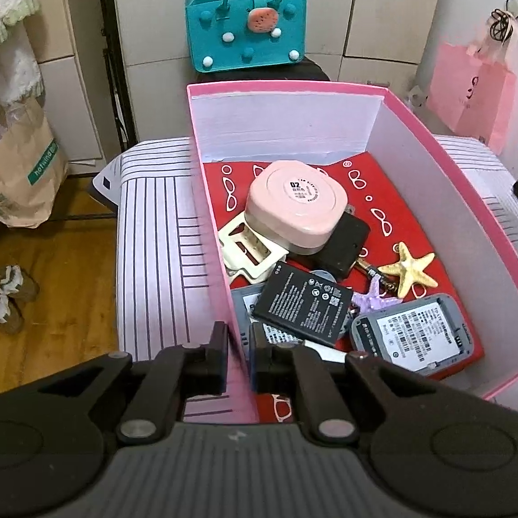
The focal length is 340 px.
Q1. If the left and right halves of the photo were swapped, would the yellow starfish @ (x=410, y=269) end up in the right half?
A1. no

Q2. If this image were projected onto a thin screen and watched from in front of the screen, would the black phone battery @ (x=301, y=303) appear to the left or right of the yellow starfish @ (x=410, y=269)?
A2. left

